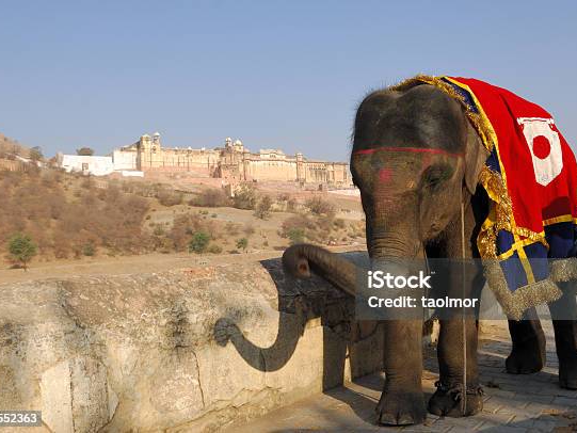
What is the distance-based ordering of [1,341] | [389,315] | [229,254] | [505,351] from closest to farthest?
[1,341] → [389,315] → [505,351] → [229,254]

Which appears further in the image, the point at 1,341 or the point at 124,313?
the point at 124,313

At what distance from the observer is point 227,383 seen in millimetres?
3818

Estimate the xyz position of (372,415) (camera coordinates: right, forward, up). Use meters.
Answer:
(0.58, 4.11, -1.37)

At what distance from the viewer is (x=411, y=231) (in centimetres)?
380

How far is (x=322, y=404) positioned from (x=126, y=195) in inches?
1845

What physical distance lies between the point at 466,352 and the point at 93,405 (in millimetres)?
2526

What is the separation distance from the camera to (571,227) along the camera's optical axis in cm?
463

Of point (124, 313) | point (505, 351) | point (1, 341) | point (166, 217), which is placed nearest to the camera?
point (1, 341)

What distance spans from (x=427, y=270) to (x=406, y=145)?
999mm

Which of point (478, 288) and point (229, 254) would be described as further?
point (229, 254)

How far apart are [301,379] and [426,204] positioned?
1.62 m

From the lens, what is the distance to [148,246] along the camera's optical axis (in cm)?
3662

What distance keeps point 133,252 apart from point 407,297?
1307 inches

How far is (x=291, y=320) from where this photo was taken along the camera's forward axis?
172 inches

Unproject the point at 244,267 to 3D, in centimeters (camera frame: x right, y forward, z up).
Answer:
(-32, 443, -38)

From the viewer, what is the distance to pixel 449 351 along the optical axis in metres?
4.19

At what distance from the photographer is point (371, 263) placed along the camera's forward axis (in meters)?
3.84

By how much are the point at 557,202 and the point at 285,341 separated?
2382 millimetres

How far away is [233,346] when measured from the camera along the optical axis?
3868 mm

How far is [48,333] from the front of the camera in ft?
9.59

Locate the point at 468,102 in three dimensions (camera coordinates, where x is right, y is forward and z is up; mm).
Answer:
(1338, 4412, 843)

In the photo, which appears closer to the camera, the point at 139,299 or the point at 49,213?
the point at 139,299
